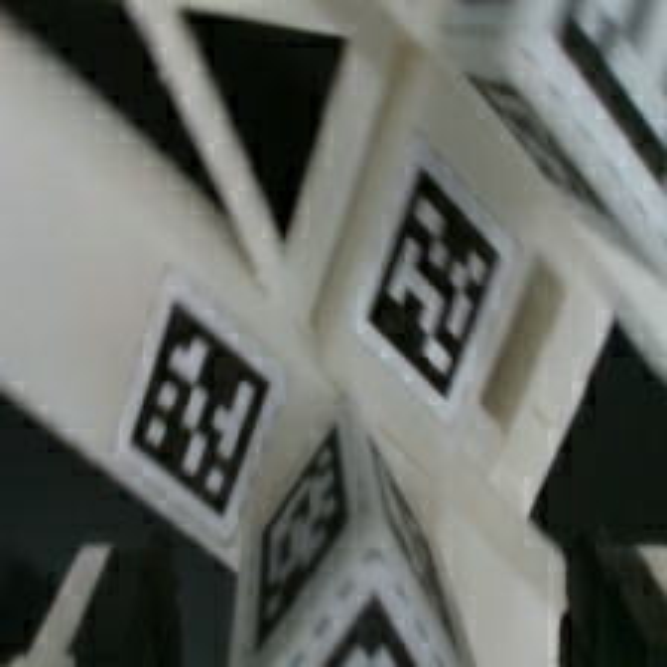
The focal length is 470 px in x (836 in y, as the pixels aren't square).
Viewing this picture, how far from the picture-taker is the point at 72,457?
19.5cm

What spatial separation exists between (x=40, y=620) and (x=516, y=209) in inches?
8.59

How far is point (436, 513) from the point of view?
4.60 inches

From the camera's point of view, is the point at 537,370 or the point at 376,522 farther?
the point at 537,370

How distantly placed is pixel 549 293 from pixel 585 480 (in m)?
0.078

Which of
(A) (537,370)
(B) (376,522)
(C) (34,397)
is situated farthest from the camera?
(A) (537,370)

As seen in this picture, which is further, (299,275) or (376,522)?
(299,275)

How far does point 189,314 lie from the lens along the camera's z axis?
101mm

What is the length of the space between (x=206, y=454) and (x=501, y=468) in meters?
0.120

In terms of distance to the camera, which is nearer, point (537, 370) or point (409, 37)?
point (409, 37)

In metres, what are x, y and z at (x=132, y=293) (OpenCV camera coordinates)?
(-0.043, -0.004, 0.099)

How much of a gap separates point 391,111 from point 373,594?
0.189 ft

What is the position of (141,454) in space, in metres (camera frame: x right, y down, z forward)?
(-0.044, 0.016, 0.105)

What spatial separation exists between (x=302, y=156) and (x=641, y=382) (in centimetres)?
16.7

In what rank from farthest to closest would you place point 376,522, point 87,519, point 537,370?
point 87,519 > point 537,370 > point 376,522

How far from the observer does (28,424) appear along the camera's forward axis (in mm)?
190

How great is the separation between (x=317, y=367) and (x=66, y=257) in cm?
5.3

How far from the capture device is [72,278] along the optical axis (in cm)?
9.6

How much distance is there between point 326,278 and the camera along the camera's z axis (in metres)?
0.111

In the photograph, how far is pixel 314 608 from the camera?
0.256ft

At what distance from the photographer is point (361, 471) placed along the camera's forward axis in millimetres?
89

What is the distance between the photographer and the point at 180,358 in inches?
4.05

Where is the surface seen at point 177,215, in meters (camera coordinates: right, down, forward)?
(-0.035, -0.014, 0.103)
